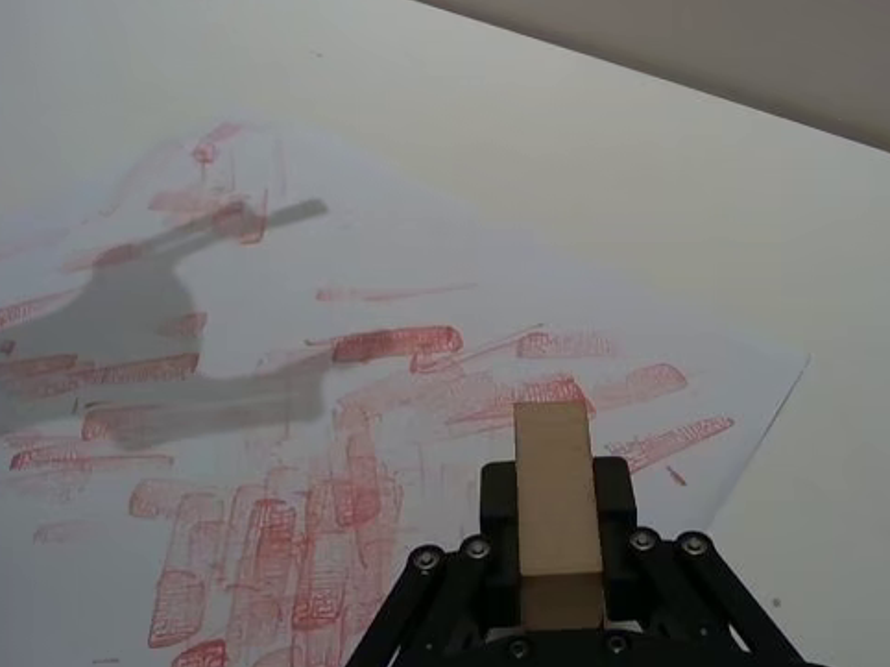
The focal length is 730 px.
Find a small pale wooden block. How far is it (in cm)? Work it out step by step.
Location: (554, 505)
Edge pixels: (516, 517), (597, 514)
Apparent size = √((597 - 516)² + (517 - 514)²) = 81 px
True size ≈ 1.7 cm
Depth = focal length × true size / apparent size = 730 × 1.7 / 81 = 15.3 cm
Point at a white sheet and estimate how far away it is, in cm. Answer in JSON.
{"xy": [554, 279], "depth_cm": 25.9}
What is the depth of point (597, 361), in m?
0.232
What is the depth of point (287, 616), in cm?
17.0
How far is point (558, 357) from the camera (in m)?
0.233
